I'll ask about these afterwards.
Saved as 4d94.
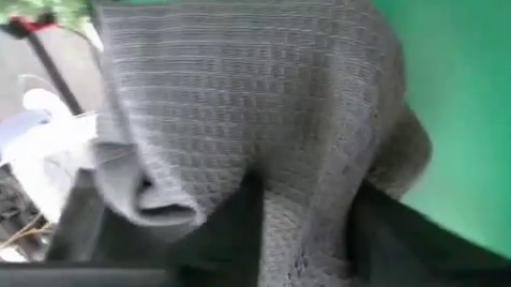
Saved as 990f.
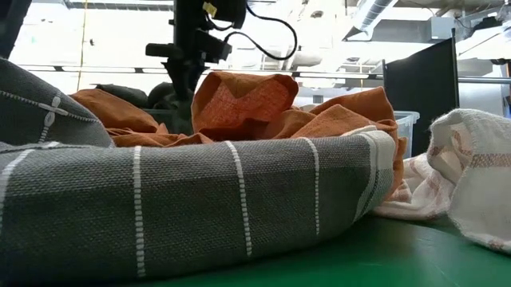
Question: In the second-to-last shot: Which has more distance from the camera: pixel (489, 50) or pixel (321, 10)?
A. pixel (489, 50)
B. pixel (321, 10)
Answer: A. pixel (489, 50)

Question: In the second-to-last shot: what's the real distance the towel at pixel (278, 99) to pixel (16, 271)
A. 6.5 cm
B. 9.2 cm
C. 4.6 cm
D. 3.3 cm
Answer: B. 9.2 cm

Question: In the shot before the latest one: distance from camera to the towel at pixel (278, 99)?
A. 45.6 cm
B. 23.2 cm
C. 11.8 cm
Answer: C. 11.8 cm

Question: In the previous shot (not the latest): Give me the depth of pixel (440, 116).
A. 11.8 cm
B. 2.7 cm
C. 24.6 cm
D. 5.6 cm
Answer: C. 24.6 cm

